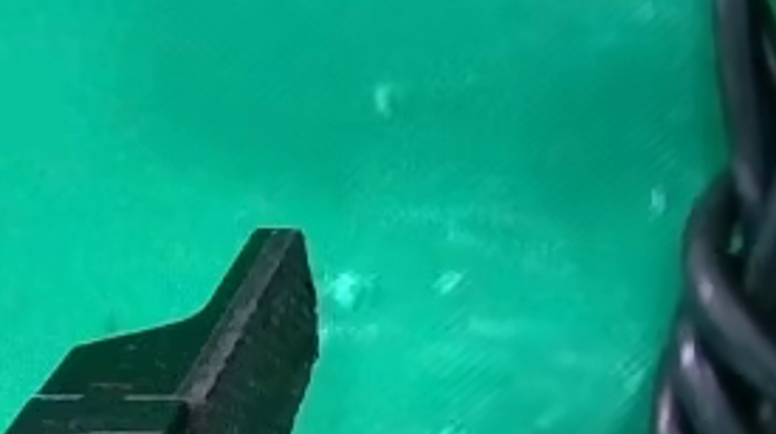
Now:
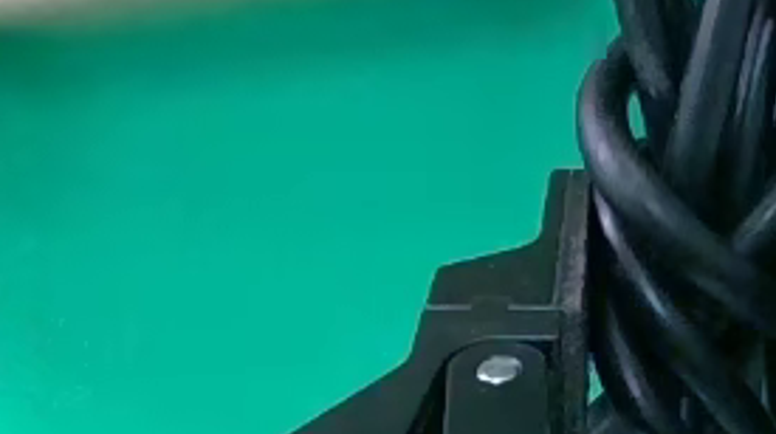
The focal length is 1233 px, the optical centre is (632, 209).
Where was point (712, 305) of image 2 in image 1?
moved
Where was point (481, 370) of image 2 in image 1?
on the gripper
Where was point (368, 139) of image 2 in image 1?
out of view
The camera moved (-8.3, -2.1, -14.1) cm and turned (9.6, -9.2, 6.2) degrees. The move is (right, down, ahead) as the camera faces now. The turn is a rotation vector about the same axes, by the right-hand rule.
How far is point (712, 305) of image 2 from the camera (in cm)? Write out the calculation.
In image 1: it moved, so can't triangulate
Estimated depth ≈ 14.5 cm
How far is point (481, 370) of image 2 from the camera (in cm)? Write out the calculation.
In image 1: it moves with the camera, so can't triangulate
Estimated depth ≈ 11.8 cm
